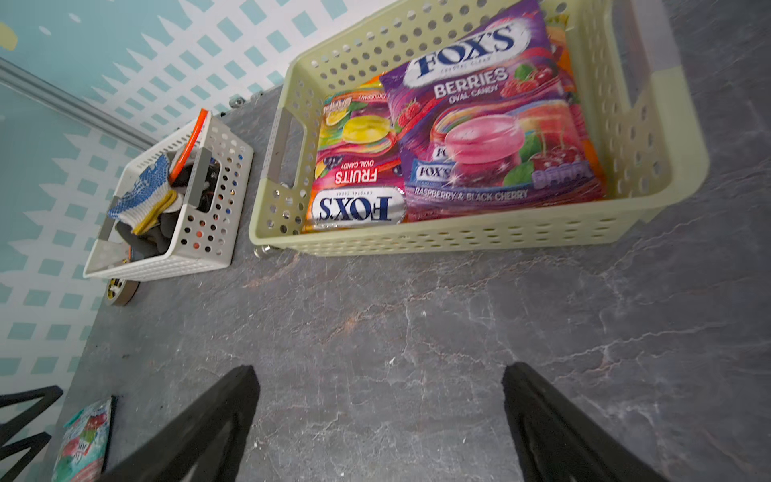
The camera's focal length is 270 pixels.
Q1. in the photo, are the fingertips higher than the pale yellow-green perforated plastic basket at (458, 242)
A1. No

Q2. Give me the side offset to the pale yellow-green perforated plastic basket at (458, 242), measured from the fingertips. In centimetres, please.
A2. 6.0 cm right

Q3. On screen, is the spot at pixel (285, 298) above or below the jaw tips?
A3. Above

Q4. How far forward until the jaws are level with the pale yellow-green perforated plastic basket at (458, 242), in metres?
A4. Approximately 0.124 m

